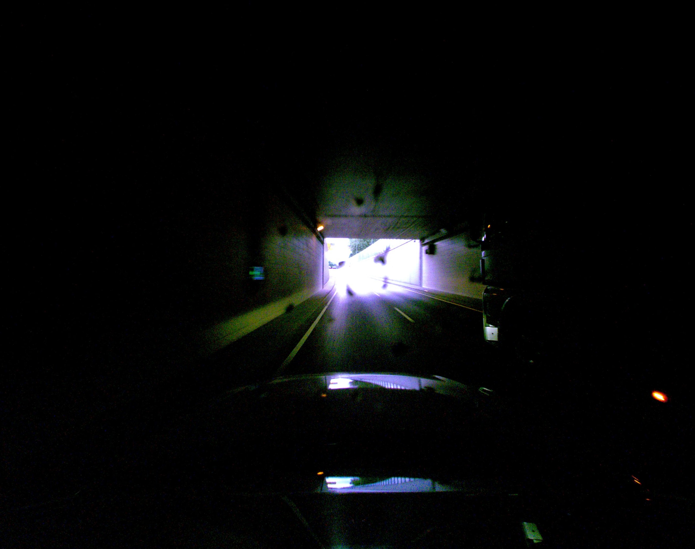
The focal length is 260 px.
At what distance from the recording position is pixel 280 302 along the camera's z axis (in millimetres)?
8640

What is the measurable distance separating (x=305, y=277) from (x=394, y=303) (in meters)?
4.73

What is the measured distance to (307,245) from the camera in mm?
14029

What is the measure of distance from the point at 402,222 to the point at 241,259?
483 inches

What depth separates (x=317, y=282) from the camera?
18.6m

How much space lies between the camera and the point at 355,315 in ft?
30.9

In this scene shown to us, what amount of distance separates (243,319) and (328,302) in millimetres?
8569

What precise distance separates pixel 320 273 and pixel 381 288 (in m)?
6.83

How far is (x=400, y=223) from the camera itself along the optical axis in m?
16.4

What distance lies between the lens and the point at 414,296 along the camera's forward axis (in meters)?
16.8

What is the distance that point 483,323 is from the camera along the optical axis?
482cm

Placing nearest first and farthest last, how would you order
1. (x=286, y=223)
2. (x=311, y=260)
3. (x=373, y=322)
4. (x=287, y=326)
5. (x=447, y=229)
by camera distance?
1. (x=287, y=326)
2. (x=373, y=322)
3. (x=286, y=223)
4. (x=311, y=260)
5. (x=447, y=229)

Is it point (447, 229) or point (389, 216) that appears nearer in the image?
point (389, 216)

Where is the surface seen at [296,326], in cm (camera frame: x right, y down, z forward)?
(-160, 152, 747)

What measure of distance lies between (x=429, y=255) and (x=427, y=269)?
1.23 metres

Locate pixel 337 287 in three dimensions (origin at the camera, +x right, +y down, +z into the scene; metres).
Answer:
(-1.62, 1.56, 28.14)

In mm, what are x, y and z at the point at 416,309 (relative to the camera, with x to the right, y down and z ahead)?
(2649, 1499, 10742)

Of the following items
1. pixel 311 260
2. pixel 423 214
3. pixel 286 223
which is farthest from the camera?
pixel 311 260

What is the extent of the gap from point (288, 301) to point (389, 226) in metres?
10.3

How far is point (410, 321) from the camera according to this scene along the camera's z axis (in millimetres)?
8121

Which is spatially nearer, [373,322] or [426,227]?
[373,322]

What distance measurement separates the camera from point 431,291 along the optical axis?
18.1 m
